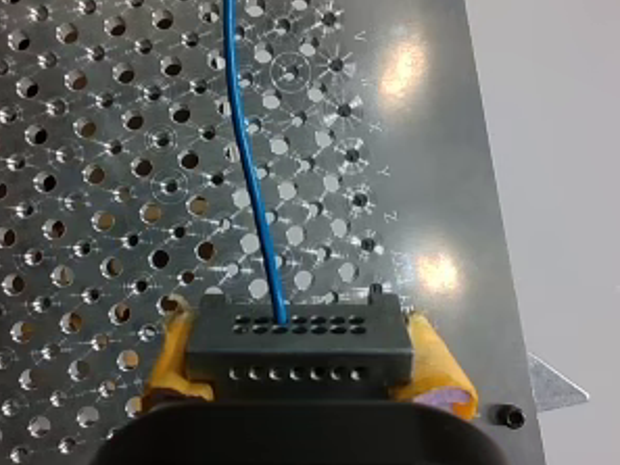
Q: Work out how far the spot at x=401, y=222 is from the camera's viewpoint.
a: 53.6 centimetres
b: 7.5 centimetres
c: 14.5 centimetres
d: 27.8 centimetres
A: d
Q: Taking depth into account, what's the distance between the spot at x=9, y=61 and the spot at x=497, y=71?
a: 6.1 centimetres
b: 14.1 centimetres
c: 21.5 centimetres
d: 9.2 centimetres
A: c
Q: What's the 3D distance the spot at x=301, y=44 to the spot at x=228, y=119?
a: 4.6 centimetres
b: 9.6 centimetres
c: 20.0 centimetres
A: a
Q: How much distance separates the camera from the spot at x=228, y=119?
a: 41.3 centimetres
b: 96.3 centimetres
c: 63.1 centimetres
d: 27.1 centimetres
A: d
